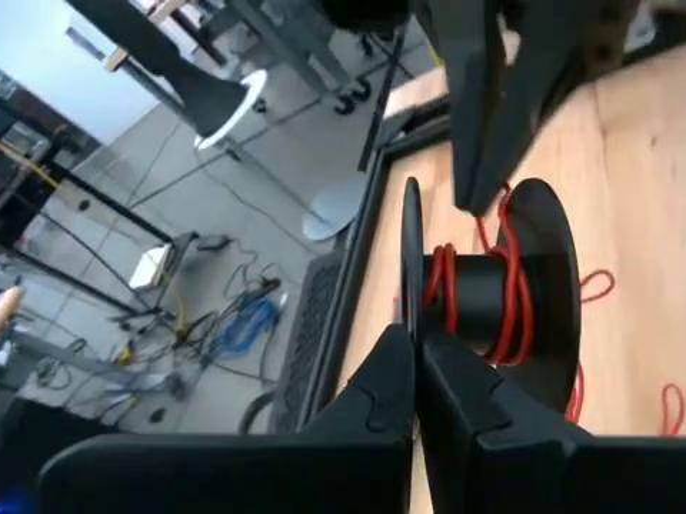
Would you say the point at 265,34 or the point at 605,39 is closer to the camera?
the point at 605,39

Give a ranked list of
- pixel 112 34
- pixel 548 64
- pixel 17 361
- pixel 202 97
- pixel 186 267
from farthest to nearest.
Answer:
pixel 186 267, pixel 17 361, pixel 202 97, pixel 112 34, pixel 548 64

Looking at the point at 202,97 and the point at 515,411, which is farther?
the point at 202,97

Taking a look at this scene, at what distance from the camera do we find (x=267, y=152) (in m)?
3.145

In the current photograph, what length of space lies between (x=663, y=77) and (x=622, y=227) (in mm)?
173

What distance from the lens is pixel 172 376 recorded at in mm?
2271

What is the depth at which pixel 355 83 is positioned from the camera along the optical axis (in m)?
2.610

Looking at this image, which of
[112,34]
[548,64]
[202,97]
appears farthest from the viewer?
[202,97]

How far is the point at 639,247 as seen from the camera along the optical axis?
0.342m

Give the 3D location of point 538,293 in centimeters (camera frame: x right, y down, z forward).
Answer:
(5.0, 0.9, 11.5)

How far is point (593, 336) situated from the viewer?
32.8cm

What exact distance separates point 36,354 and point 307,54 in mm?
2012

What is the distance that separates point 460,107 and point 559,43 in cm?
3.5

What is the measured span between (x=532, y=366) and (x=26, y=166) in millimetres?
2576

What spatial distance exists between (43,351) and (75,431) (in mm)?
414

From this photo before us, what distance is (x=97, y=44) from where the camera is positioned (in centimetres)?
504.1

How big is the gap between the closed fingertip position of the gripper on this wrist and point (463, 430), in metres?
0.044

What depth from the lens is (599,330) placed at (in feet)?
1.078

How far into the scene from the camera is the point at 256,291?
2.193m

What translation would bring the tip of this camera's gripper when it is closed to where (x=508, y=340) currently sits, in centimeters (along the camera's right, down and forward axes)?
(2.5, 0.1, 0.7)

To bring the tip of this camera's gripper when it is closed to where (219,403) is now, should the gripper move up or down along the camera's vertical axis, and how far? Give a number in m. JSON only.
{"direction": "down", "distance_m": 0.575}

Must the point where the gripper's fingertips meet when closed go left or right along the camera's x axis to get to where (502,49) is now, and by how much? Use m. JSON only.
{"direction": "right", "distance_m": 0.039}

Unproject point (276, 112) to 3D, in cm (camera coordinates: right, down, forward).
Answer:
(-48.5, -107.2, 346.6)

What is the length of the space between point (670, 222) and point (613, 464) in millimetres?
384

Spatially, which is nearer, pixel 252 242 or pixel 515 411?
pixel 515 411

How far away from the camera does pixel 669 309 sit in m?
0.304

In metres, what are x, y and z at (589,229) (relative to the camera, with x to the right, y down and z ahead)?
(0.211, -0.024, 0.380)
